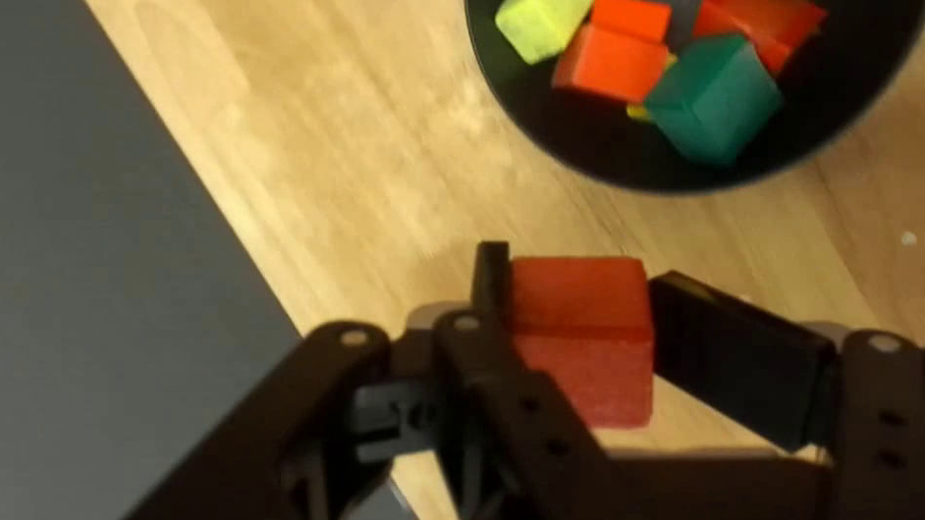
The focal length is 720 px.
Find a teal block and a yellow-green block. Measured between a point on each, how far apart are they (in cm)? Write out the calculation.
Teal block: at (713, 101), depth: about 28.8 cm
Yellow-green block: at (543, 10), depth: about 30.3 cm
Difference across the image: about 7.8 cm
Depth difference = 30.3 - 28.8 = 1.5 cm
Distance = sqrt(difference across the image^2 + depth difference^2) = sqrt(7.8^2 + 1.5^2) = 7.9 cm
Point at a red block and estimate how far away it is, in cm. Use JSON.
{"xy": [582, 324], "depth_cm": 14.7}
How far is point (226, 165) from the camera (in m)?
0.449
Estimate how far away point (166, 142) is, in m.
0.469
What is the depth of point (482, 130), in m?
0.385
